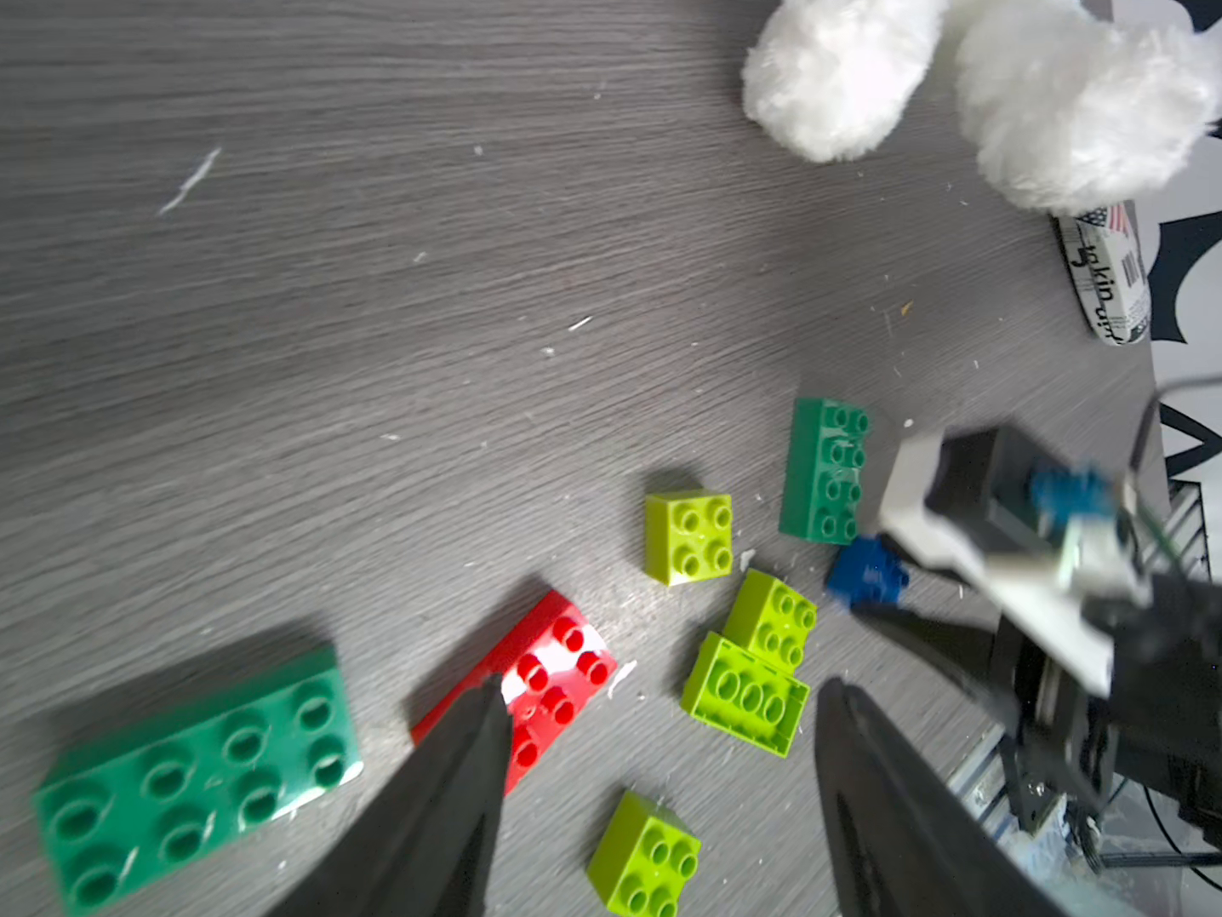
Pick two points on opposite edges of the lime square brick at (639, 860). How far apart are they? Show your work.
Physical span: about 3.7 cm
Edge pixels: (601, 842), (686, 883)
Apparent span = sqrt((686 - 601)^2 + (883 - 842)^2) = 94 px
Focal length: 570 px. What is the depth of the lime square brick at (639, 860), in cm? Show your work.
Depth = focal length * physical span / apparent span = 570 * 3.7 / 94 = 22.4 cm
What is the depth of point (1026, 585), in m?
0.179
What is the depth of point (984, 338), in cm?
37.9
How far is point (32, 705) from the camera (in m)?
0.142
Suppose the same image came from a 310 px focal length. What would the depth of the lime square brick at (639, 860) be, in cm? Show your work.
Depth = focal length * physical span / apparent span = 310 * 3.7 / 94 = 12.2 cm
